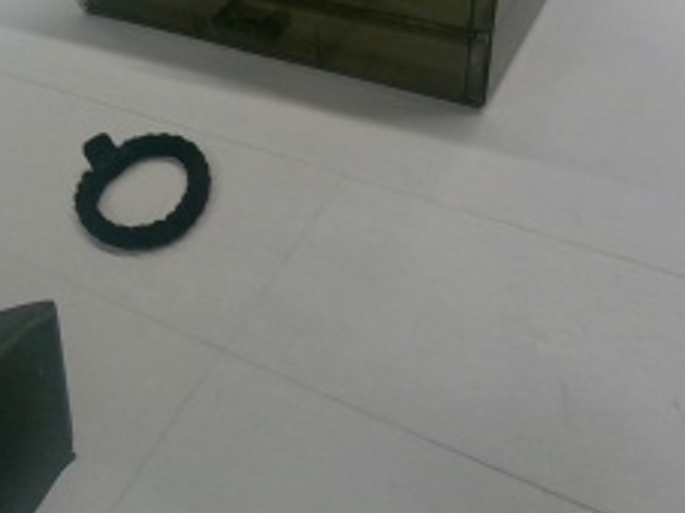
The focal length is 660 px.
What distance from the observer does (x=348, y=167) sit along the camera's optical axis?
274mm

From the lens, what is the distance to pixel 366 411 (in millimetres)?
205

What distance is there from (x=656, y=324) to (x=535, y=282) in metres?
0.041

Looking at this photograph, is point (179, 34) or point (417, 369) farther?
point (179, 34)

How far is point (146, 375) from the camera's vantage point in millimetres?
218

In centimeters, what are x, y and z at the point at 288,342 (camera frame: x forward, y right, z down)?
(22.3, -1.9, 3.0)

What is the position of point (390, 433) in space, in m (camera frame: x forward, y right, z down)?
(0.200, 0.015, 0.054)

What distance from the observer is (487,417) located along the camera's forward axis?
201mm

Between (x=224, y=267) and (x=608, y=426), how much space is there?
142mm

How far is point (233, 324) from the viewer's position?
9.01 inches

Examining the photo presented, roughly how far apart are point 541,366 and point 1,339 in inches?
6.78

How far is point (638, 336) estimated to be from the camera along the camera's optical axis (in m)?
0.215

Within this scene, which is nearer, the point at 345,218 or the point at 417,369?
the point at 417,369

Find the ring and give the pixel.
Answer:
(143, 191)

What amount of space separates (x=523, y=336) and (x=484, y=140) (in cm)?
9.6

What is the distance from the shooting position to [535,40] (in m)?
0.321

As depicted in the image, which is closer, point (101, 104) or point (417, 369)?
point (417, 369)

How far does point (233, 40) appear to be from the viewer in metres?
0.328
